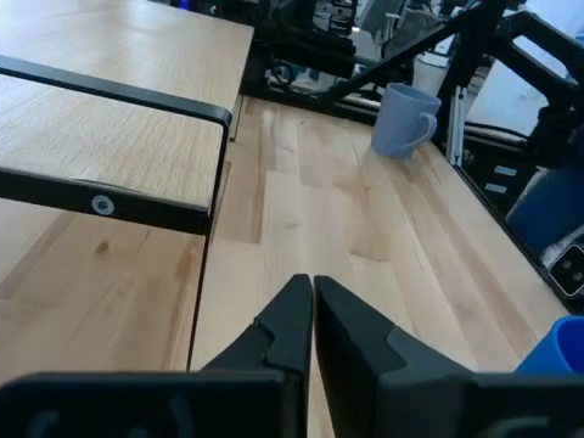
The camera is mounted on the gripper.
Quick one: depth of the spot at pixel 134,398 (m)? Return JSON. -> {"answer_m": 0.034}
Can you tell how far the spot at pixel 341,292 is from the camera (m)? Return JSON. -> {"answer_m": 0.093}
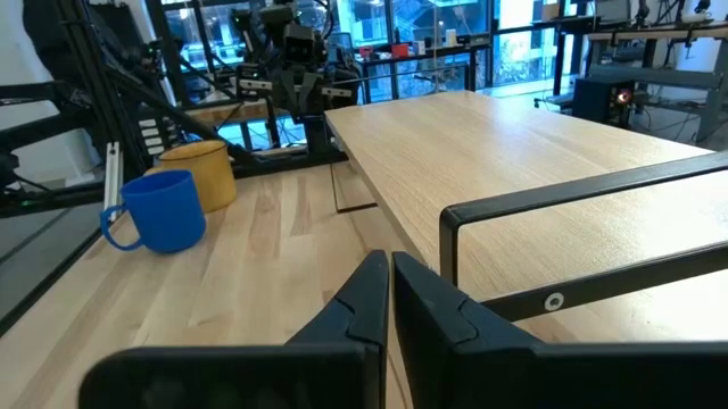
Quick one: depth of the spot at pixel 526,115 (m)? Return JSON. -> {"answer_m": 0.344}
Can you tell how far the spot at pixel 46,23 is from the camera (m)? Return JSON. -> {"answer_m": 0.616}
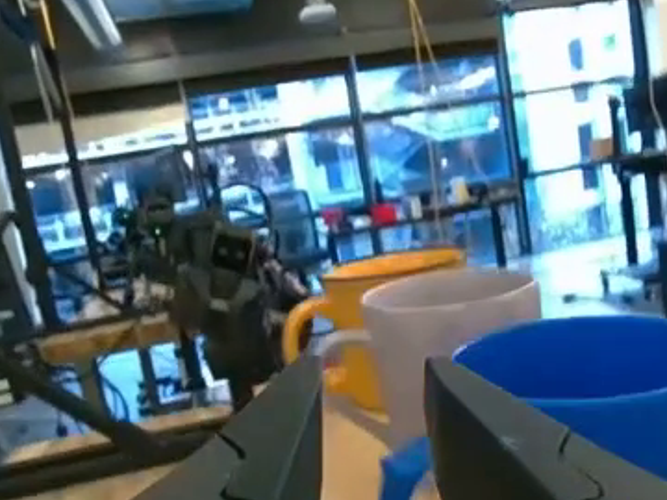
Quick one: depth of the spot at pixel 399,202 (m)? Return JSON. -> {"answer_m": 4.861}
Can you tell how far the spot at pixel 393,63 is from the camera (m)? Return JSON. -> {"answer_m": 4.877}
